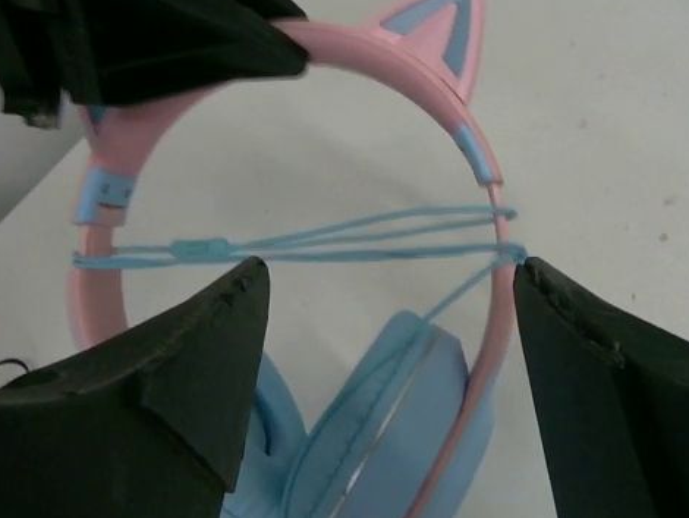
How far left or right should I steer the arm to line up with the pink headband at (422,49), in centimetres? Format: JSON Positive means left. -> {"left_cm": -1.2}
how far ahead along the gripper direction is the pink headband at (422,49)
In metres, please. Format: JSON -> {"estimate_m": 0.102}
